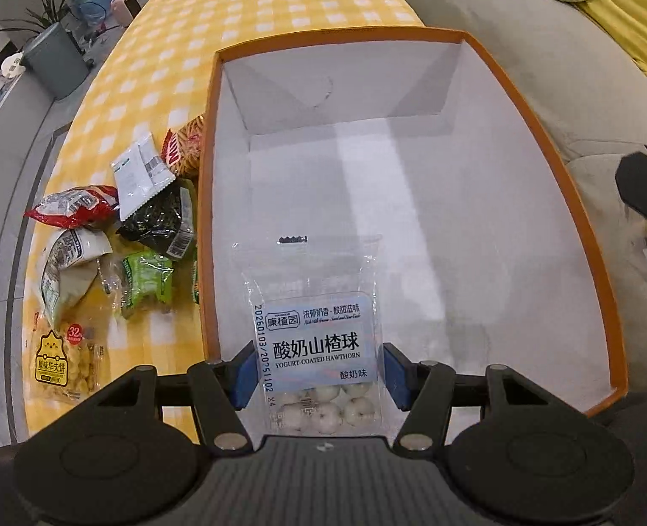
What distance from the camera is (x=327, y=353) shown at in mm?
132

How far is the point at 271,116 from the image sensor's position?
0.272 m

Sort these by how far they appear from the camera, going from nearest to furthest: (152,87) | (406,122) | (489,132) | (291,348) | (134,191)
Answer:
(291,348), (489,132), (134,191), (406,122), (152,87)

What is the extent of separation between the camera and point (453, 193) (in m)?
0.264

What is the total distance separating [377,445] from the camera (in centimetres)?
5.7

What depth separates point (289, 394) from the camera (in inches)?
5.11

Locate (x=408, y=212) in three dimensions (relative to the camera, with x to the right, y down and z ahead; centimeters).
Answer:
(7.2, -4.4, 26.1)

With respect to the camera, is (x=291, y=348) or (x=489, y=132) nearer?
(x=291, y=348)

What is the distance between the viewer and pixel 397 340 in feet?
0.747

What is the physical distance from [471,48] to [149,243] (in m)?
0.319

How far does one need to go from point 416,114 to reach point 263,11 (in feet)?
1.168

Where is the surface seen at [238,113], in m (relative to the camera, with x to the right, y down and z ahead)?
(-0.074, -0.132, 0.250)

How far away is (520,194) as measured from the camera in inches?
7.81

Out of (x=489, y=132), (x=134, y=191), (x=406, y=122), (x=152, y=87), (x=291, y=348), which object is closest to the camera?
(x=291, y=348)

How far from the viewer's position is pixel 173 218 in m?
0.256

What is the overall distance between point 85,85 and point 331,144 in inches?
62.85

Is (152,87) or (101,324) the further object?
(152,87)

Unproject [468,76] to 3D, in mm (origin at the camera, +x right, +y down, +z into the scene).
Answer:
(124, -162, 218)

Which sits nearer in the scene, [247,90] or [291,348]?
[291,348]

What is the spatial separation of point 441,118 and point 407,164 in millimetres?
75

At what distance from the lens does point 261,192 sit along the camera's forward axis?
0.273 meters

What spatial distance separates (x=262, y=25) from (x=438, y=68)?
316mm

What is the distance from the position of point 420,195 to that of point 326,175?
85mm
